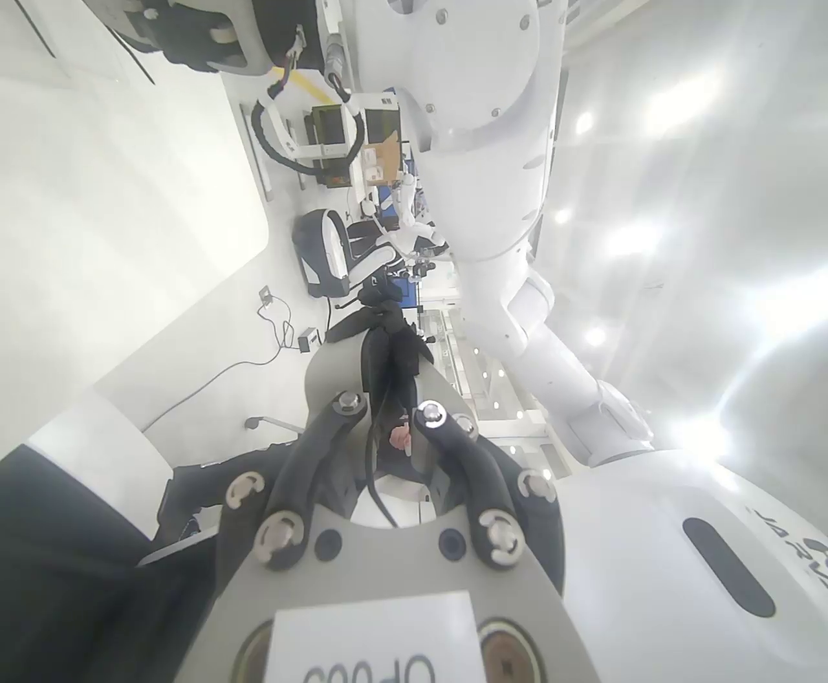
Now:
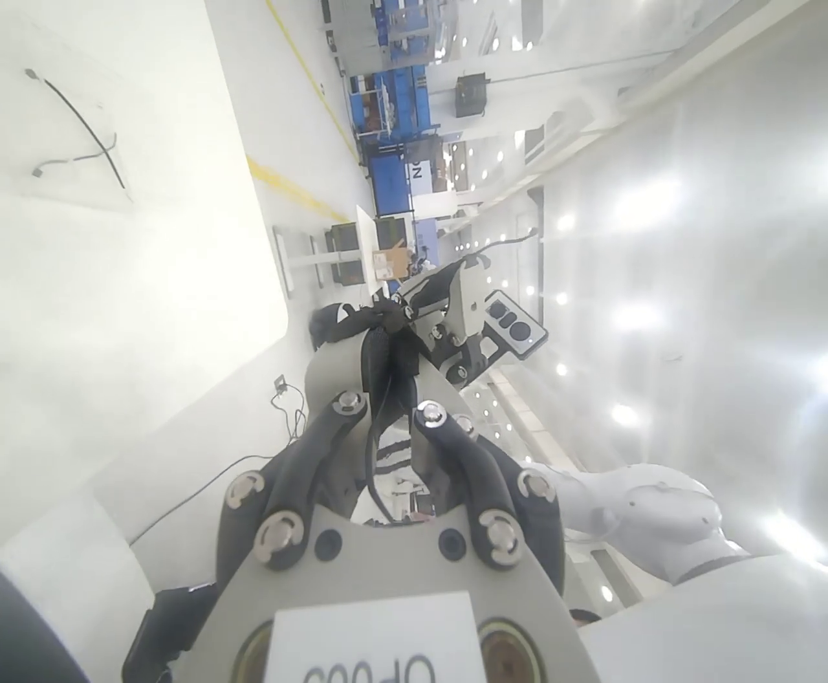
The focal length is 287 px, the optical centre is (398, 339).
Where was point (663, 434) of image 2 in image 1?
[624, 355]
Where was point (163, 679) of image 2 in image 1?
[191, 524]
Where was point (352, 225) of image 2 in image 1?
[336, 108]
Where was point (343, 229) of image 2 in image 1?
[326, 114]
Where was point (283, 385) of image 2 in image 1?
[268, 297]
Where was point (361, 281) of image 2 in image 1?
[347, 183]
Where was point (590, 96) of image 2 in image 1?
out of view
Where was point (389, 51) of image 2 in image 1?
out of view
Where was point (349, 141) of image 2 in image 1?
out of view
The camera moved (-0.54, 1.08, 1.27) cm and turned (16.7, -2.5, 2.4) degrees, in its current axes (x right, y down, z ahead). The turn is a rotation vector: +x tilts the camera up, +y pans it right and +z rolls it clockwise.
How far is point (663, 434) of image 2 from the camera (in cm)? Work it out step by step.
In image 1: (624, 355)
Lens distortion: small
With the camera's turn undone = (624, 355) rotated by (-16.7, 2.5, -2.4) degrees = (661, 434)
Shift in x = 661 − 663 = -2 px, too small to triangulate
Depth by eye ≈ 413.4 cm
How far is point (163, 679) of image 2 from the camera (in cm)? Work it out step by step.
In image 1: (191, 524)
Lens distortion: small
With the camera's turn undone = (191, 524) rotated by (-16.7, 2.5, -2.4) degrees = (165, 676)
Shift in y = 676 − 679 = -3 px, too small to triangulate
Depth by eye ≈ 54.0 cm
